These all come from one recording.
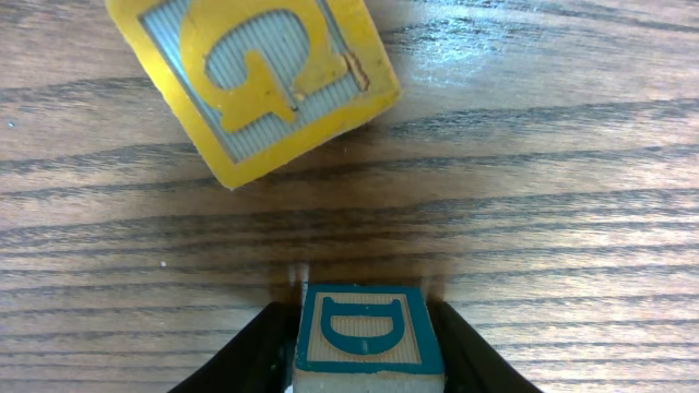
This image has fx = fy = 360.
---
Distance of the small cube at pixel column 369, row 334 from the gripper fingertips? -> 2.0 centimetres
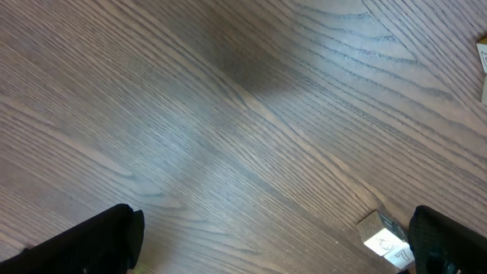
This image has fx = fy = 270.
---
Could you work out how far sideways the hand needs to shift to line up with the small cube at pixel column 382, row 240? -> Right: 12.5 centimetres
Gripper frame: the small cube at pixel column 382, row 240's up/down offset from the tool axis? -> Down: 16.4 centimetres
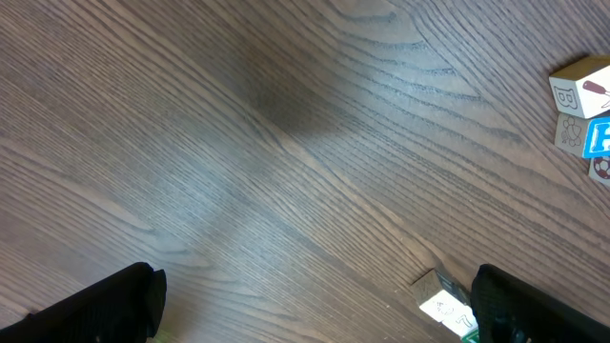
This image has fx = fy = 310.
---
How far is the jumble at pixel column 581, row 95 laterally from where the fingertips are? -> Right: 18.9 centimetres
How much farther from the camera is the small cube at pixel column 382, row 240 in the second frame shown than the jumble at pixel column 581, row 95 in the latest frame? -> 7.6 centimetres
